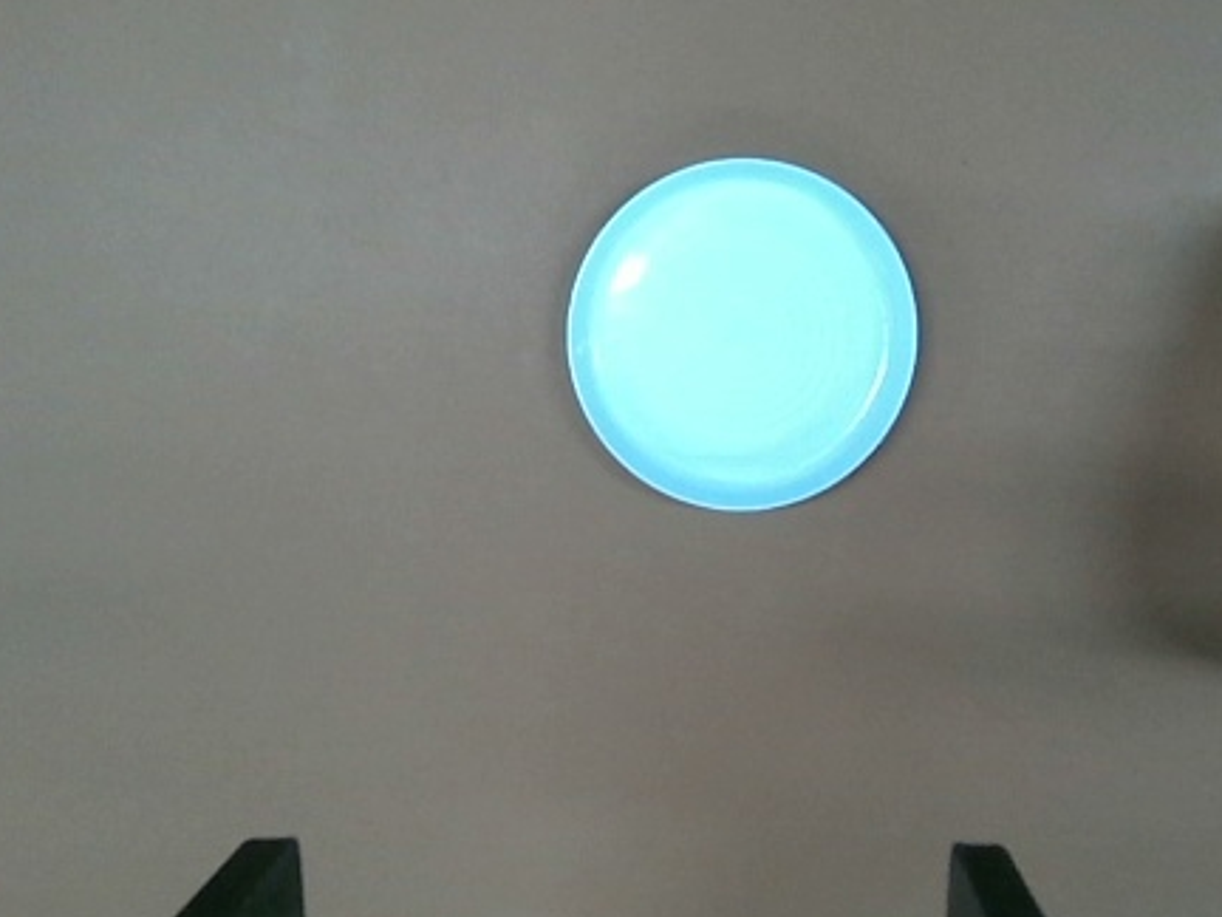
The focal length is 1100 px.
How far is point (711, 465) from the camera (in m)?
0.61
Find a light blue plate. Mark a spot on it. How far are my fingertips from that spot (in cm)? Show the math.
Where the fingertips would meet: pixel (624, 905), depth ≈ 16.4 cm
Light blue plate: pixel (745, 309), depth ≈ 59.1 cm
Forward = object depth - fingertip depth = 59.1 - 16.4 = 42.7 cm
Right of the fingertips ≈ 3.8 cm
Down from the fingertips ≈ -15.9 cm
Straight-line distance = √(forward² + right² + down²) = √(42.7² + 3.8² + (-15.9)²) = 45.7 cm
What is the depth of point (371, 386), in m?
0.61
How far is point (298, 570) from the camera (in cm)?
63.1
